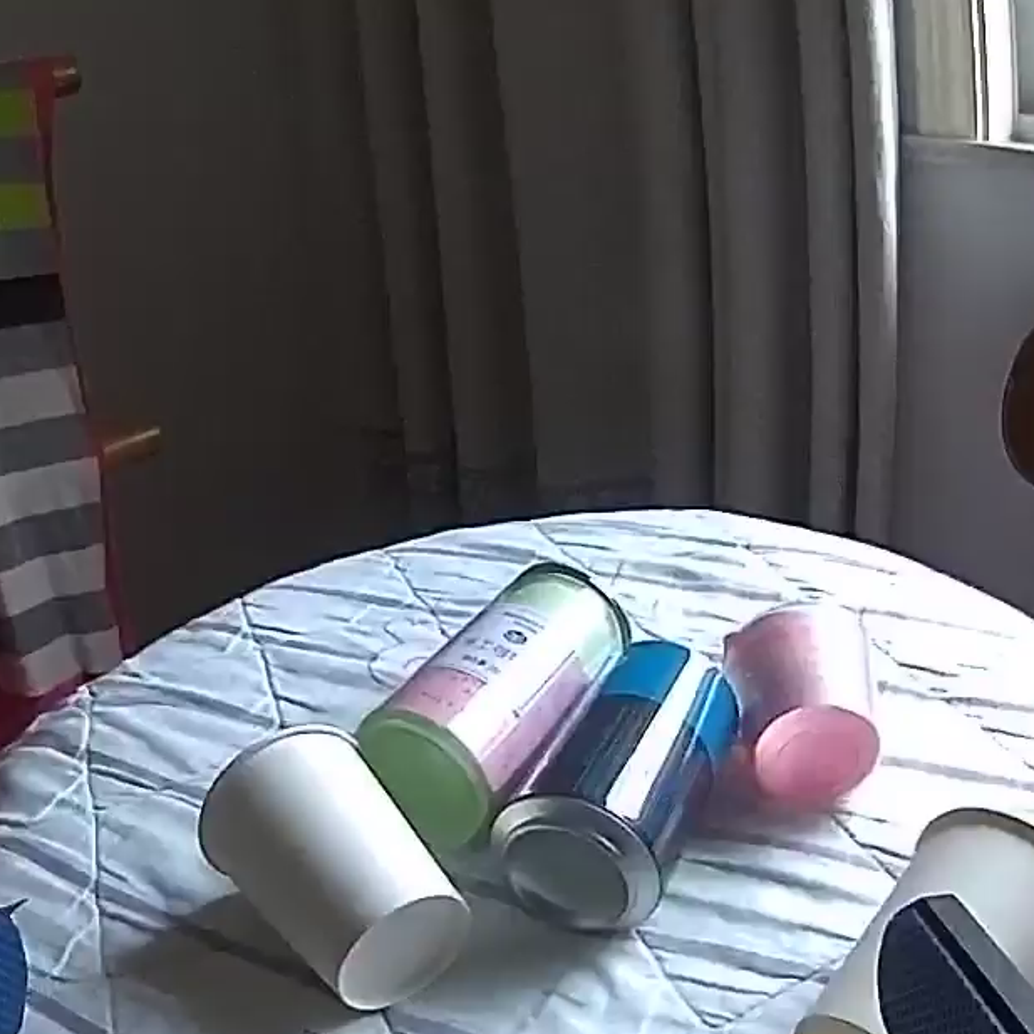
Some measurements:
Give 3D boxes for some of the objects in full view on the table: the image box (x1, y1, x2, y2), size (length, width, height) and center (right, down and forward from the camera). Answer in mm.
1. white paper cup: [199, 726, 469, 1009], [82, 61, 64], [-63, 129, 338] mm

